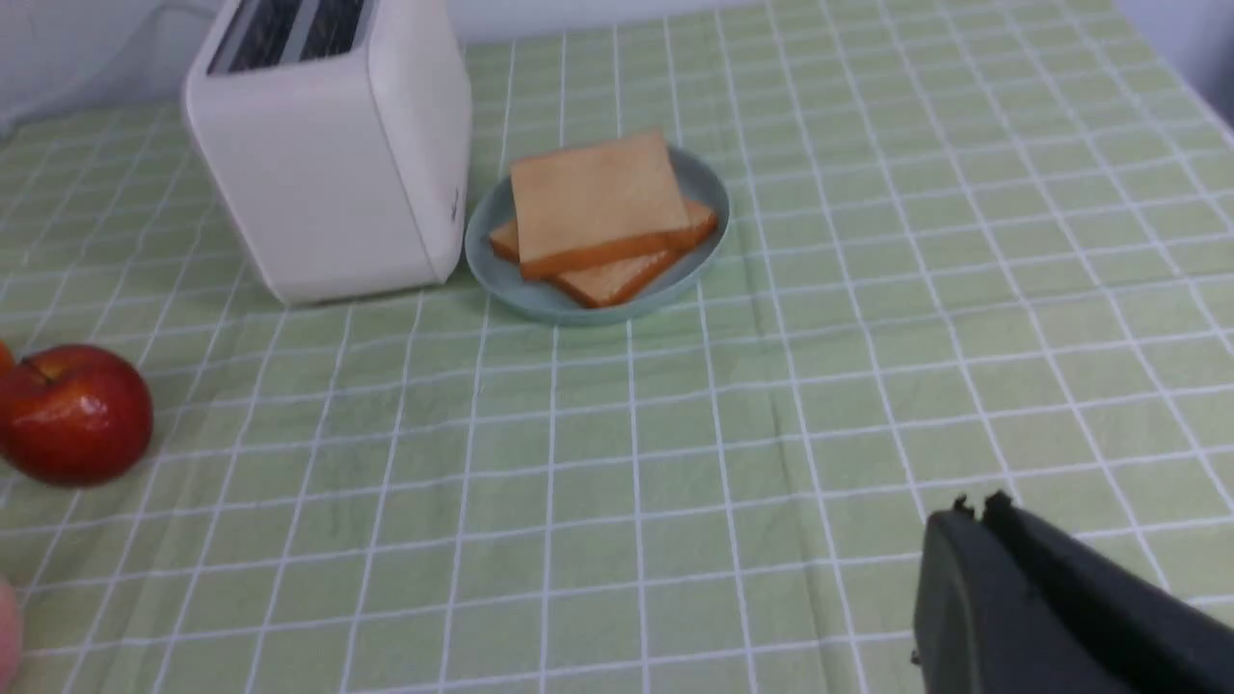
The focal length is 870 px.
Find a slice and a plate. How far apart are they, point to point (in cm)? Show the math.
Slice: at (598, 194), depth ≈ 61.1 cm
Plate: at (528, 297), depth ≈ 59.3 cm
Offset in the image plane ≈ 8.7 cm
Depth offset = 61.1 - 59.3 = 1.8 cm
Straight-line distance = √(offset in the image plane² + depth offset²) = √(8.7² + 1.8²) = 8.9 cm
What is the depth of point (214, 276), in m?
0.67
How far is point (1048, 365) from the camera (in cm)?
49.5
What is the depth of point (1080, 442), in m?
0.46
